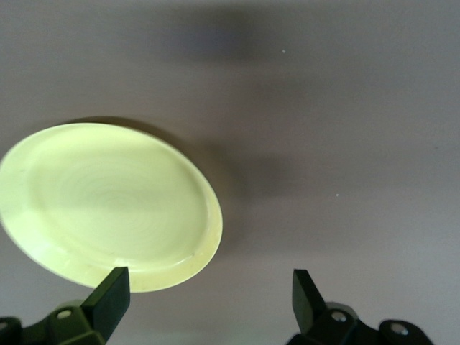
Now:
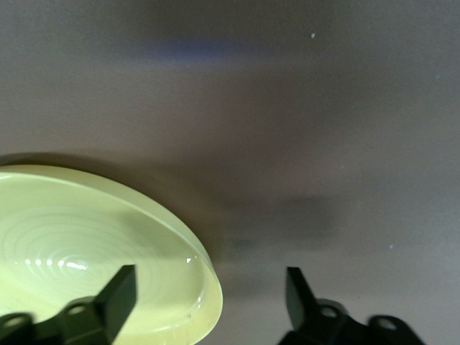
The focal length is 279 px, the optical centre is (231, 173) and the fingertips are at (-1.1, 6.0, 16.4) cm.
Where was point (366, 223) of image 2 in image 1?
[319, 175]
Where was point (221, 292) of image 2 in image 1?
[220, 233]
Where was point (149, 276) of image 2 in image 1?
[167, 218]
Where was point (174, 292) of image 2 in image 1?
[185, 230]
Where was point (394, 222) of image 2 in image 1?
[339, 175]
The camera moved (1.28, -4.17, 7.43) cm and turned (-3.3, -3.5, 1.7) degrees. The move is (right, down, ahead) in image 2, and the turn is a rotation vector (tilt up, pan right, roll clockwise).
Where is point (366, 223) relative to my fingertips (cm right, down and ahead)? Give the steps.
Same point in image 1: (319, 175)
Lens distortion: small
Without the rotation = (319, 175) rotated by (3.3, 3.5, -1.7) degrees = (338, 156)
Disparity in y = 156 - 223 = -67 px
Pixels from centre = 156 - 173 = -17 px
Depth = (focal length · move down - pixels from centre · move ahead) / disparity = (279 · (-4.17) - (-17) · 7.43) / (-67) = (-1163.43 - (-126.31)) / (-67) = -1037.12 / (-67) = 15.5 cm
Right of the camera = (x - centre x) · depth / focal length = (366 - 231) · 15.5 / 279 = 7.5 cm
Down from the camera = (y - centre y) · depth / focal length = (223 - 173) · 15.5 / 279 = 2.8 cm
From the fingertips = (right, down, depth) - fingertips = (7.5, 2.8, 15.5) - (-1.1, 6.0, 16.4) = (8.6, -3.2, -0.9) cm
Between the fingers? no
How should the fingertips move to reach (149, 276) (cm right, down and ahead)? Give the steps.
Same point in image 1: (167, 218)
Lens distortion: small
Without the rotation = (167, 218) rotated by (3.3, 3.5, -1.7) degrees = (186, 203)
Disparity in y = 203 - 276 = -73 px
Pixels from centre = 203 - 173 = 30 px
Depth = (focal length · move down - pixels from centre · move ahead) / disparity = (279 · (-4.17) - 30 · 7.43) / (-73) = (-1163.43 - 222.9) / (-73) = -1386.33 / (-73) = 19.0 cm
Right of the camera = (x - centre x) · depth / focal length = (149 - 231) · 19.0 / 279 = -5.6 cm
Down from the camera = (y - centre y) · depth / focal length = (276 - 173) · 19.0 / 279 = 7.0 cm
From the fingertips = (right, down, depth) - fingertips = (-5.6, 7.0, 19.0) - (-1.1, 6.0, 16.4) = (-4.5, 1.0, 2.6) cm
Between the fingers? no
